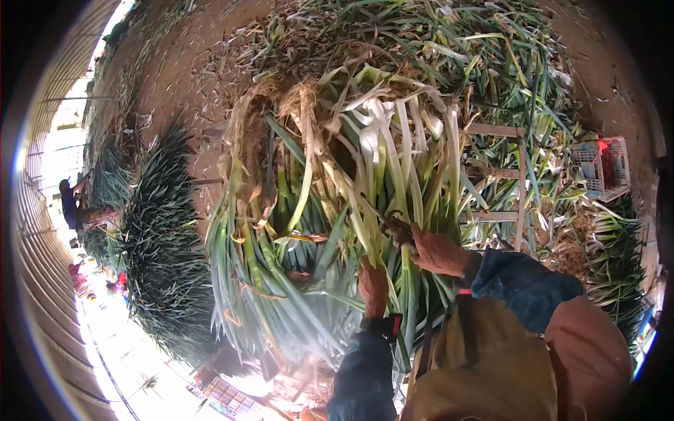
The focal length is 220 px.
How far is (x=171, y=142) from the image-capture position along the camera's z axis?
1380 mm

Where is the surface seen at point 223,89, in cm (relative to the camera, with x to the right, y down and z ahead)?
(-88.5, -92.0, 118.9)

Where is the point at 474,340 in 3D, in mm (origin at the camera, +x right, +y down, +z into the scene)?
(271, 260, 336)

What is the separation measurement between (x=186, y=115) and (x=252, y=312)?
1725 millimetres

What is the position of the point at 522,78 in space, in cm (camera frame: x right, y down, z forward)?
(87.9, -68.6, 62.2)

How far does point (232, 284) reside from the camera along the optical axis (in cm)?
58.6

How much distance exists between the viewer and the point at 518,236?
26.51 inches

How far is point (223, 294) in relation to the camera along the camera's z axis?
1.928ft

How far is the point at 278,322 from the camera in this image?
60.1cm

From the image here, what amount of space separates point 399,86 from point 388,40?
41.5 cm

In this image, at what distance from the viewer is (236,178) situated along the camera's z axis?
531 millimetres

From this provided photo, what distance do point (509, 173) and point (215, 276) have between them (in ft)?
3.531

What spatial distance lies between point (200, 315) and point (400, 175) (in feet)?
5.692

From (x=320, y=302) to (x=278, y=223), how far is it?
0.954ft

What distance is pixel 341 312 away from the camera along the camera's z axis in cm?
68.3

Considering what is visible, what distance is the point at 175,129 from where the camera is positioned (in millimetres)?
1345

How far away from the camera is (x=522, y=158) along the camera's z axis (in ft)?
2.014

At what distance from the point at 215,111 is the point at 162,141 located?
0.816 metres
